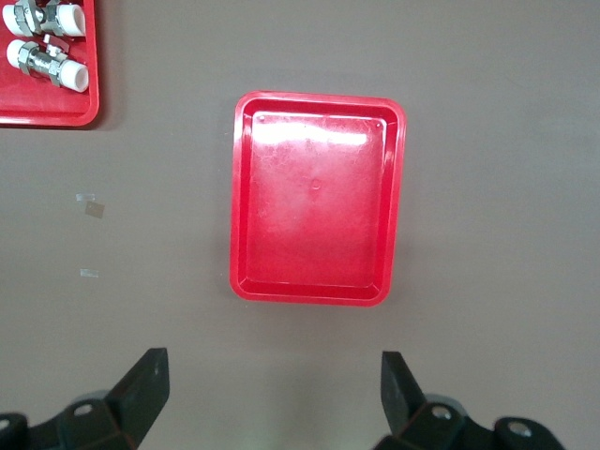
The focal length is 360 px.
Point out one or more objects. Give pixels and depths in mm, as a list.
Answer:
- tray (319, 201): 604 mm

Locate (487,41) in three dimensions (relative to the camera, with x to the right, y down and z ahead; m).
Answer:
(0.291, -0.291, 0.566)

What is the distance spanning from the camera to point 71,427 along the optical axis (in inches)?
3.90

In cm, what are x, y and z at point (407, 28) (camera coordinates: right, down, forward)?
(16.4, -31.0, 56.4)

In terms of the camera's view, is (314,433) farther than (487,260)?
Yes

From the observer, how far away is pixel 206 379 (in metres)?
0.66

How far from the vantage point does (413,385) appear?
0.12 meters

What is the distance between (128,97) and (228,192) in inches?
8.62

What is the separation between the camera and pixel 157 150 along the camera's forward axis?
594 mm

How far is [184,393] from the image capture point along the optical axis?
66.1 cm

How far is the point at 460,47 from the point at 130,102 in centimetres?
53.4

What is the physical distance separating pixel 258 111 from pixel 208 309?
0.35m

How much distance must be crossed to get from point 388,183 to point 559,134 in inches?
11.55

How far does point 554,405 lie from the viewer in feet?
2.16

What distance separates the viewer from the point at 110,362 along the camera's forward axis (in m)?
0.65

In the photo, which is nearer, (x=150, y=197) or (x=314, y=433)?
(x=150, y=197)

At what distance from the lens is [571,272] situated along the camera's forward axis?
0.62 m

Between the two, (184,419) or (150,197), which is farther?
(184,419)
